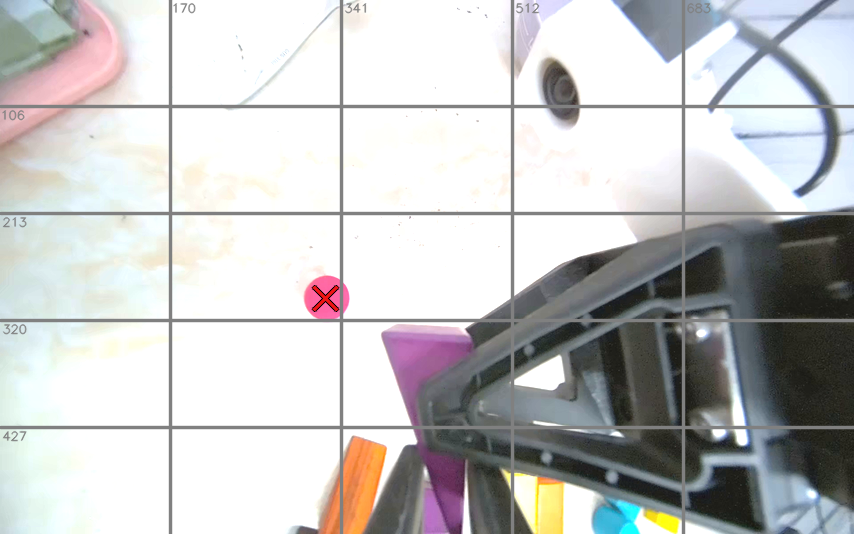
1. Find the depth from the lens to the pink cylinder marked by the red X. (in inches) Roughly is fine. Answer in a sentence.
The z-distance from the camera to the pink cylinder marked by the red X is 8 inches.
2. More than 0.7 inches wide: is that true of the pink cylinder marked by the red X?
yes
